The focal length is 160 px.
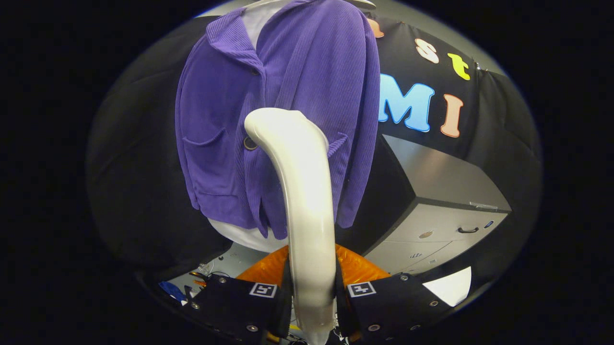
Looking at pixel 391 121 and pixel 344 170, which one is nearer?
pixel 344 170

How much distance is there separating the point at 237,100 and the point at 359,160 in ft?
0.669

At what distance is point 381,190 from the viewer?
0.345m

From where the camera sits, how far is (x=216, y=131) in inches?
8.30

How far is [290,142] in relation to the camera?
0.360 ft

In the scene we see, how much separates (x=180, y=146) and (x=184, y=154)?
21 mm

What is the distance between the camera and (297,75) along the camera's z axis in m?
0.147

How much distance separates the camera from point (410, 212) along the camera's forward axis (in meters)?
0.232

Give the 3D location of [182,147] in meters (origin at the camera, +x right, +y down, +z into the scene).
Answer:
(-0.257, -0.071, 0.227)

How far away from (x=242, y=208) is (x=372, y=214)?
0.964ft

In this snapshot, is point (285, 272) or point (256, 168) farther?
point (256, 168)

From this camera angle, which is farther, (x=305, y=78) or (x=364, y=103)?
(x=364, y=103)

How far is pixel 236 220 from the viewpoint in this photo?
0.272 metres

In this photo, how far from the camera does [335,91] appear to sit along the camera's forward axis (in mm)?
168

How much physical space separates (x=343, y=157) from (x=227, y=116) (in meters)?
0.185

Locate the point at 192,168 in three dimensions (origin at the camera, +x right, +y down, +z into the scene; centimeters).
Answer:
(-23.8, -2.4, 24.6)

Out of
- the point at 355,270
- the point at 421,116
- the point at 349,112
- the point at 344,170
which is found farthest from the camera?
the point at 421,116

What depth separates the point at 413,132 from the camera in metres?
0.678

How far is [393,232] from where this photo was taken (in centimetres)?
27.4

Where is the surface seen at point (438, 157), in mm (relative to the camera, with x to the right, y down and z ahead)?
(392, -76, 368)

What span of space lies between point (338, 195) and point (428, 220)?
7.63 inches

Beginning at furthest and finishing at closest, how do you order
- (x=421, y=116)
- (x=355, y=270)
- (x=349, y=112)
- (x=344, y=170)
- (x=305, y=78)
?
(x=421, y=116) > (x=344, y=170) > (x=349, y=112) > (x=305, y=78) > (x=355, y=270)

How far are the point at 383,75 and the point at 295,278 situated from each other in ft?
2.883
